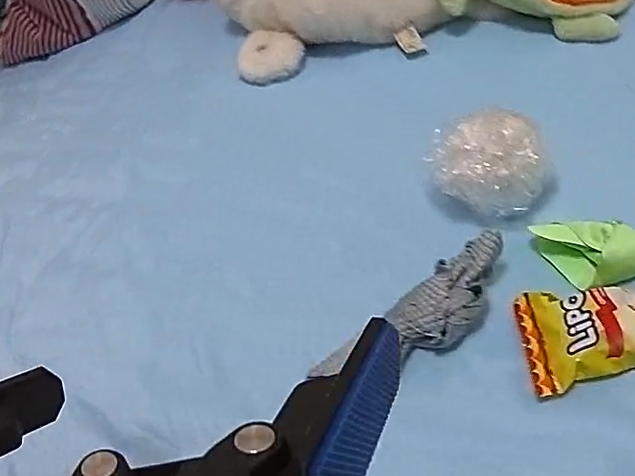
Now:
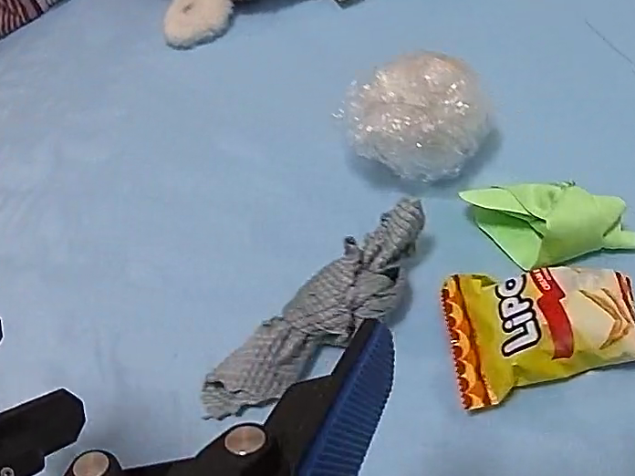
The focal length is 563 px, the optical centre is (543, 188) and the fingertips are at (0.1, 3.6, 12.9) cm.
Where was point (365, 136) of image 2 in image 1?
[451, 177]
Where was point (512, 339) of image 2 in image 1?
[575, 342]
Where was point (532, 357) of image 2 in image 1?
[591, 355]
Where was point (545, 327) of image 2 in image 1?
[602, 332]
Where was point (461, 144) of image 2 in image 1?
[529, 187]
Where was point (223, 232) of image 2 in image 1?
[317, 252]
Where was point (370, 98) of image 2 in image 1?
[455, 146]
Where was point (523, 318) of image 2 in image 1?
[584, 325]
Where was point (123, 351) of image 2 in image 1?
[222, 353]
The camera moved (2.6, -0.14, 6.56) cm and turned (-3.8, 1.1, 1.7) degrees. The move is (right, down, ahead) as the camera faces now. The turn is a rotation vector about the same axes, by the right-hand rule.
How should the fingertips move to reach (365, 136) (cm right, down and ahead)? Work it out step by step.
Match in image 1: (451, 177)
Lens distortion: too large to triangulate
Depth by eye ≈ 27.3 cm
Right of the camera ≈ -9.0 cm
Down from the camera ≈ -2.6 cm
From the fingertips = (right, down, depth) − fingertips = (-9.0, -2.6, 27.3) − (0.1, 3.6, 12.9) = (-9.1, -6.2, 14.4) cm
Between the fingers? no
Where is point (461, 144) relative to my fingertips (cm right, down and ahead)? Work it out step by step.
Match in image 1: (529, 187)
Lens distortion: small
Without the rotation = (529, 187) rotated by (3.8, -1.1, -1.7) degrees = (518, 150)
Shift in x = 518 − 461 = 57 px
Pixels from centre = 518 − 543 = -25 px
Depth = (focal length × move right − pixels from centre × move ahead) ÷ shift = (563 × 2.6 − (-25) × 6.56) ÷ 57 = (1463.8 − (-164)) ÷ 57 = 1627.8 ÷ 57 = 28.6 cm
Right of the camera = (x − centre x) × depth ÷ focal length = (461 − 543) × 28.6 ÷ 563 = -4.2 cm
Down from the camera = (y − centre y) × depth ÷ focal length = (144 − 188) × 28.6 ÷ 563 = -2.2 cm
From the fingertips = (right, down, depth) − fingertips = (-4.2, -2.2, 28.6) − (0.1, 3.6, 12.9) = (-4.3, -5.8, 15.7) cm
Between the fingers? no
